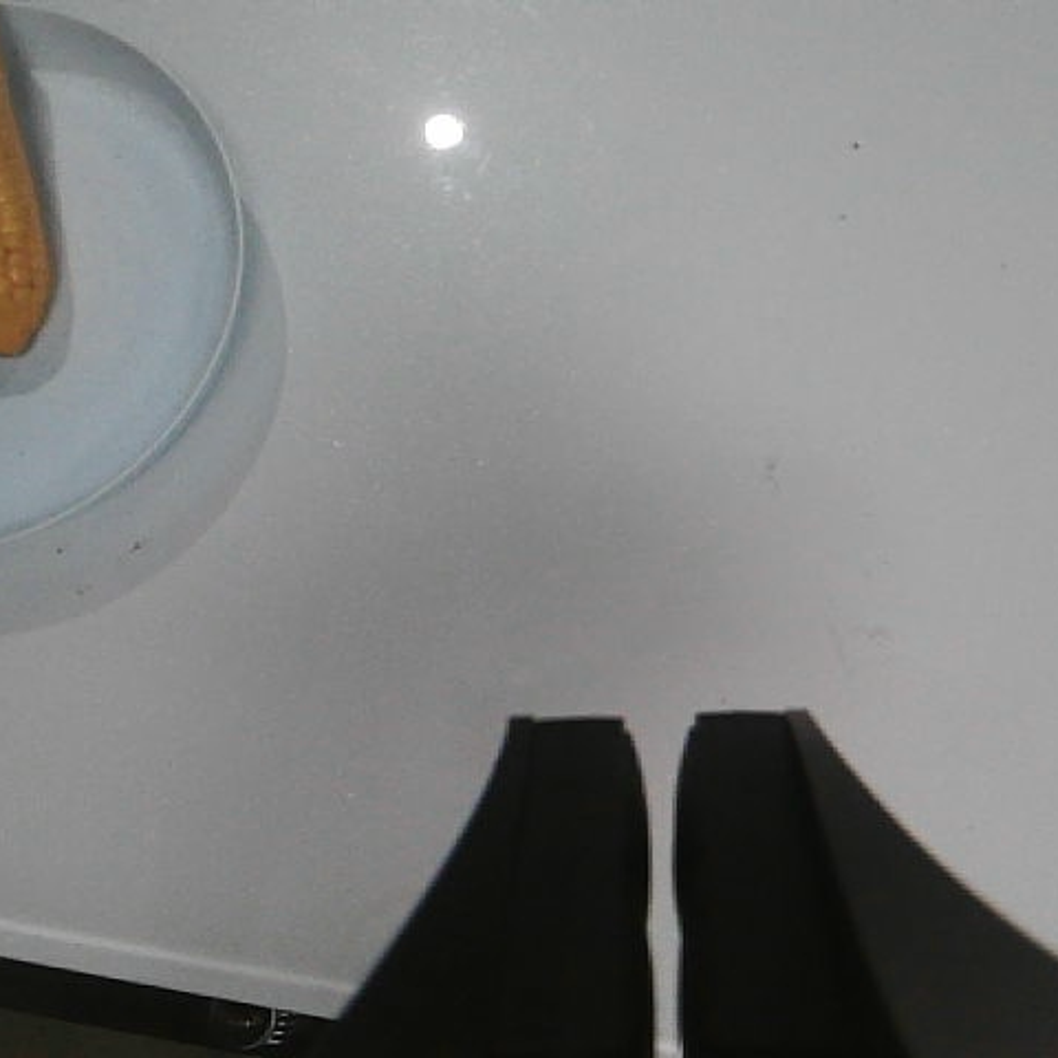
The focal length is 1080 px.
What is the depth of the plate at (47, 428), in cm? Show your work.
True span ~ 16.1 cm
Edges: (52, 521), (140, 53)
Apparent span = sqrt((140 - 52)**2 + (521 - 53)**2) = 476 px
Depth = focal length * true span / apparent span = 1080 * 16.1 / 476 = 36.5 cm
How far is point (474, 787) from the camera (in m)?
0.326
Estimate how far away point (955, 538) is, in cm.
34.4
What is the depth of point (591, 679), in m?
0.333
